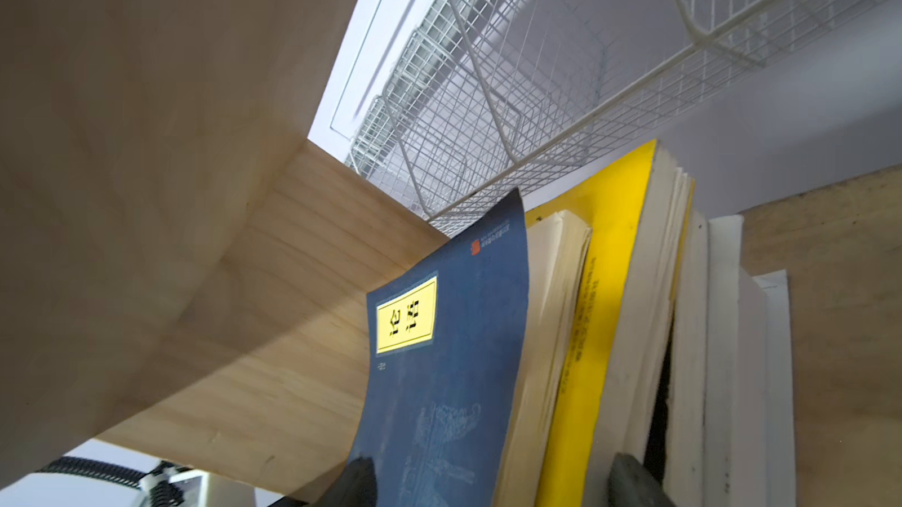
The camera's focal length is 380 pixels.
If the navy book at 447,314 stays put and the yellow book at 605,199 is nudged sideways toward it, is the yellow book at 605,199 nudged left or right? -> Left.
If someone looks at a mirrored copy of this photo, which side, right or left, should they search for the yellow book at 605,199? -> Left.
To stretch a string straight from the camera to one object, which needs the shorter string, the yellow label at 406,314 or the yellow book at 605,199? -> The yellow book.
